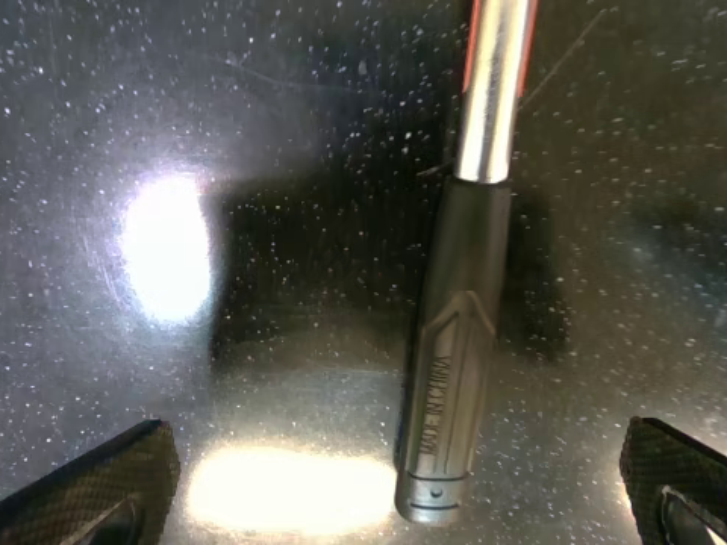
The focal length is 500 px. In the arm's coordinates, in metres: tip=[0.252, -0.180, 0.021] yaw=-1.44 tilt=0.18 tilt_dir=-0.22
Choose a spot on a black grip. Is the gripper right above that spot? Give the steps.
Black grip: at (449, 380)
Where the gripper would land: (400, 412)
Gap right in the image ≈ 0.009 m
Gap up in the image ≈ 0.010 m
Image right, in the arm's axes = (cos(yaw), sin(yaw)) = (cos(-1.44), sin(-1.44)) = (0.130, -0.991)
Image up, in the arm's axes = (-sin(yaw), cos(yaw)) = (0.991, 0.130)
Move = gap right × image right + gap up × image up = 0.009 × (0.130, -0.991) + 0.010 × (0.991, 0.130) = (0.011, -0.008) m
Goal = tip + move = (0.252, -0.180) + (0.011, -0.008) = (0.263, -0.188) m
Distance to move = √(0.011² + (-0.008)²) = 0.014 m
Lined up (within 0.02 m)? 0.014 < 0.02, so yes
